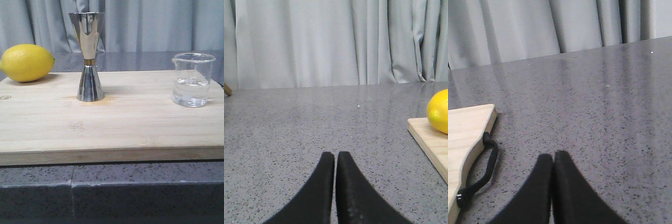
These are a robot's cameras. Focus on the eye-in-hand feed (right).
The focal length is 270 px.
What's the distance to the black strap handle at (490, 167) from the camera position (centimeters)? 27.4 cm
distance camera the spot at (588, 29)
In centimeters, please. 68.2 cm
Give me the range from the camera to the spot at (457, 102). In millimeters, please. 486 mm
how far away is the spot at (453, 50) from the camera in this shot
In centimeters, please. 68.7 cm
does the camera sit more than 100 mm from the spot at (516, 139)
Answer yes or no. Yes
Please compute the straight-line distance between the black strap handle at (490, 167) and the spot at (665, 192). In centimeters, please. 15.9 cm
